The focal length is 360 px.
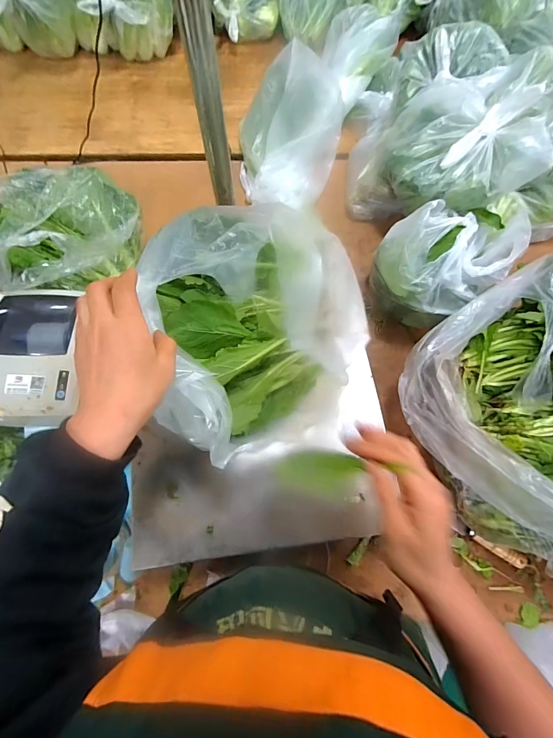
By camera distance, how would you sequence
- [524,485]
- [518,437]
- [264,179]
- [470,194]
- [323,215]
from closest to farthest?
[524,485] < [518,437] < [470,194] < [264,179] < [323,215]

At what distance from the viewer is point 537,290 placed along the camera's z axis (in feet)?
1.708

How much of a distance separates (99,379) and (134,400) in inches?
1.43

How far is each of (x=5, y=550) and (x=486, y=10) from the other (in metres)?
1.301

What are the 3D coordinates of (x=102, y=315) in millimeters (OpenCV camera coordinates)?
(-160, -50, 323)

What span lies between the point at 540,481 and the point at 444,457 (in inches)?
4.83

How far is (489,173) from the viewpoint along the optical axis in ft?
2.091

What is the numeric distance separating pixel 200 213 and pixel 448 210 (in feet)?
1.575

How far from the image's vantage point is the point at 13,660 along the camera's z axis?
0.245 meters

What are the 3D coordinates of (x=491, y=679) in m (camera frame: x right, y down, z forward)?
(0.173, 0.249, 0.303)

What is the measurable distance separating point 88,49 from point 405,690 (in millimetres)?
1296

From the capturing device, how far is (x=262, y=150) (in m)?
0.731

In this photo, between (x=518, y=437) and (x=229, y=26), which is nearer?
(x=518, y=437)

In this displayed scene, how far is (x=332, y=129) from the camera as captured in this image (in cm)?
73.1

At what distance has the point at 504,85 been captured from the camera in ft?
2.102

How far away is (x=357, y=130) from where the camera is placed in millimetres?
879

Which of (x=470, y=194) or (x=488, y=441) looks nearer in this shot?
(x=488, y=441)

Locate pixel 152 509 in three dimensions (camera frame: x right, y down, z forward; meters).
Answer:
(-0.175, 0.198, 0.507)

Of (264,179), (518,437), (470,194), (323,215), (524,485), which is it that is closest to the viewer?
(524,485)

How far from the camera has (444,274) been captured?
59.6 centimetres

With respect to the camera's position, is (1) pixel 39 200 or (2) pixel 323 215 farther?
(2) pixel 323 215

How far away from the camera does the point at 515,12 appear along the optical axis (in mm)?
836

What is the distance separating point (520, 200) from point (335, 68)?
1.646 ft
